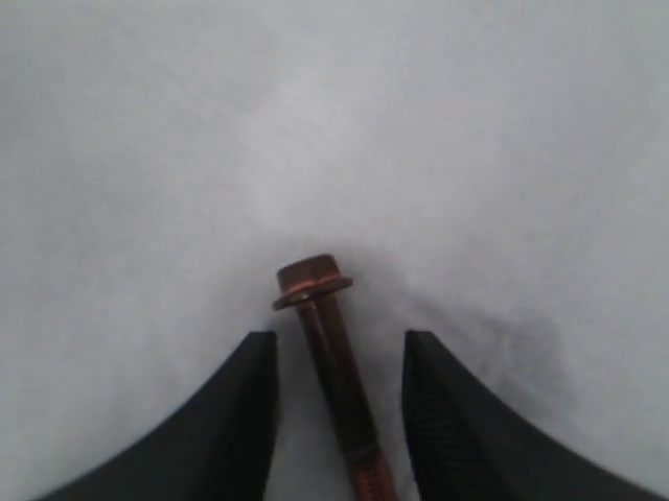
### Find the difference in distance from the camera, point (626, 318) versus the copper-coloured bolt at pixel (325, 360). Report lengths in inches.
1.1 inches

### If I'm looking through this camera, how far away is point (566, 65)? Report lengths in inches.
6.5 inches

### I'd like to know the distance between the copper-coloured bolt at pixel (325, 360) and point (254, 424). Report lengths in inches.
1.2 inches

